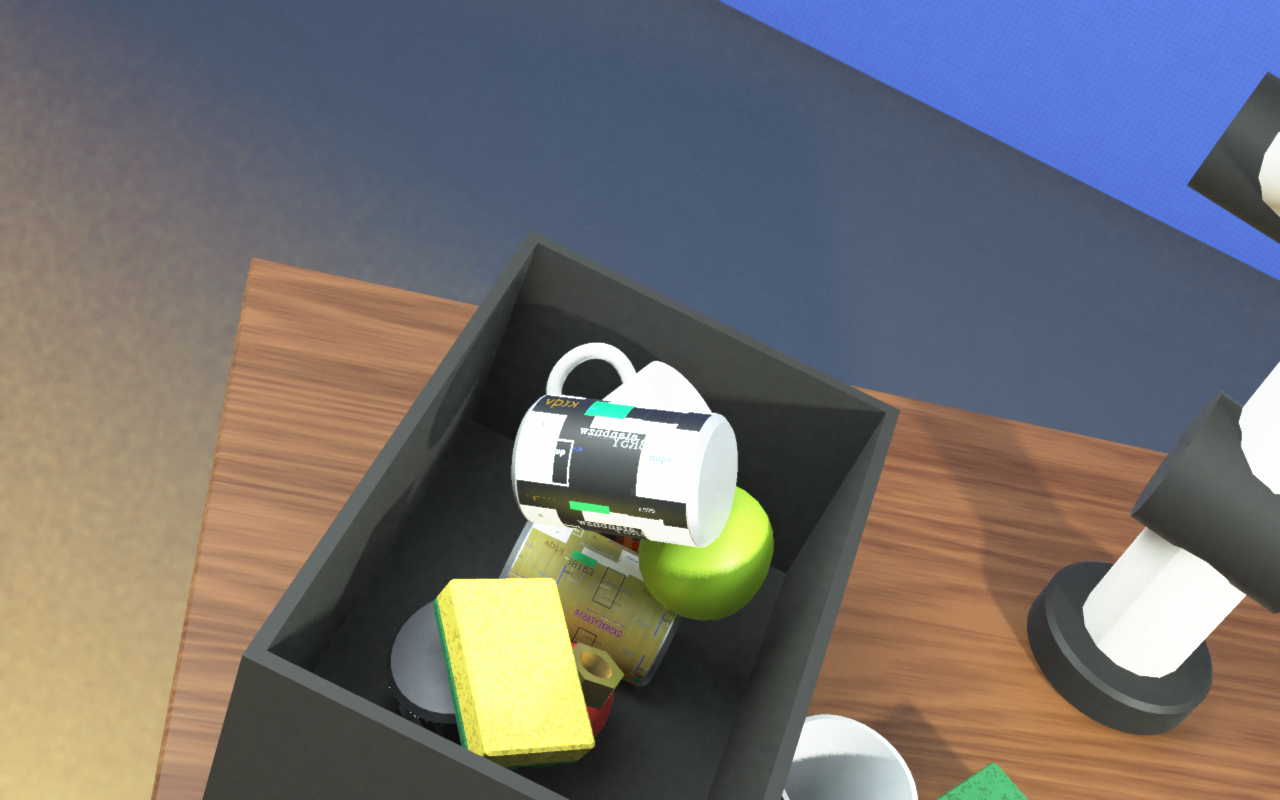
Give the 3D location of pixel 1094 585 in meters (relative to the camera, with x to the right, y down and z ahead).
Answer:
(0.329, 0.134, 1.196)

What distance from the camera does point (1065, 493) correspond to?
131.4 centimetres

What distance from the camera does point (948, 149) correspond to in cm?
323.9

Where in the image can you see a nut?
[596,674]

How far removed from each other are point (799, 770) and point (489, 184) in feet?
6.082

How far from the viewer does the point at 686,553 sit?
0.939m

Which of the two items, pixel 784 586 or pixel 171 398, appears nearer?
pixel 784 586

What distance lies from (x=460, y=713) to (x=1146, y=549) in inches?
19.68

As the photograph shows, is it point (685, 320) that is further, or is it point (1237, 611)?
point (1237, 611)

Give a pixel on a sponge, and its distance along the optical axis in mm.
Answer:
(513, 672), 875 mm

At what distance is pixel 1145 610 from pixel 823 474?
9.50 inches

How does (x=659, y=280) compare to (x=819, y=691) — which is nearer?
(x=819, y=691)

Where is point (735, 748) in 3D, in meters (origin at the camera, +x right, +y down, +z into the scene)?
(0.057, 0.207, 0.981)

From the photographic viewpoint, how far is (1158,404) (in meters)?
2.875

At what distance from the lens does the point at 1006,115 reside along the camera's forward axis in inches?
129.57

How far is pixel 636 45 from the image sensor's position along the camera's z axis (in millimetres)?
3130

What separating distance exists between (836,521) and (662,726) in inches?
6.55

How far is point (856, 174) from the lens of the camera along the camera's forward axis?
306.9 centimetres

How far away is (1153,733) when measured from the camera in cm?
115.3
